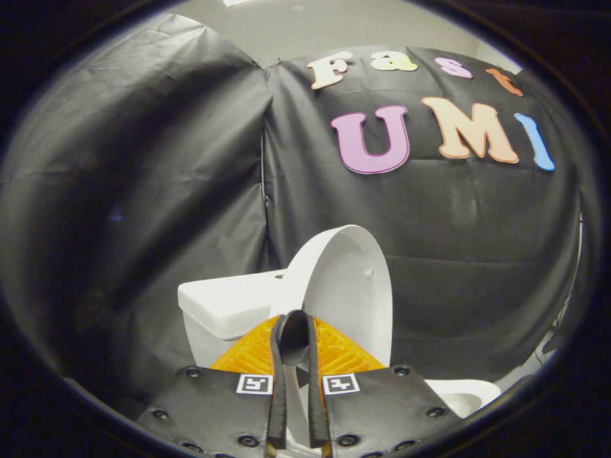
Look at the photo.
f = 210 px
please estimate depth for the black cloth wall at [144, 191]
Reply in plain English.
Depth: 447 mm.

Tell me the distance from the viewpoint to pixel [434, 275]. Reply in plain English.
About 600 mm.

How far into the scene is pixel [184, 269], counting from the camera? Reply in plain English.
The depth is 506 mm.

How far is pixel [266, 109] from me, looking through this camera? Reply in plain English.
The camera is 906 mm from pixel [266, 109].

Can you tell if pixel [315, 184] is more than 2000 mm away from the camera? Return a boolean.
False

